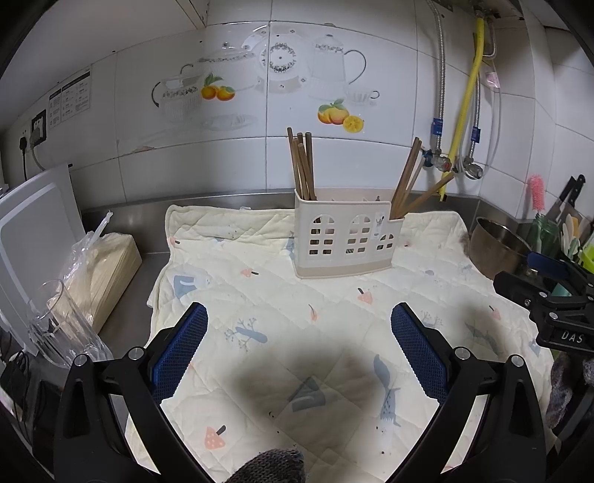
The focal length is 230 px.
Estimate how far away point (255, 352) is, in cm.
26.1
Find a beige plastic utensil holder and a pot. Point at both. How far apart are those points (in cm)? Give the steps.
Beige plastic utensil holder: at (345, 232), depth ≈ 35.6 cm
Pot: at (487, 239), depth ≈ 37.0 cm
Gap across the image ≈ 33.4 cm
Depth gap = 37.0 - 35.6 = 1.4 cm
Distance = √(gap across the image² + depth gap²) = √(33.4² + 1.4²) = 33.4 cm
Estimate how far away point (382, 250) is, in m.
0.397
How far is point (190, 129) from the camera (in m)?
0.366
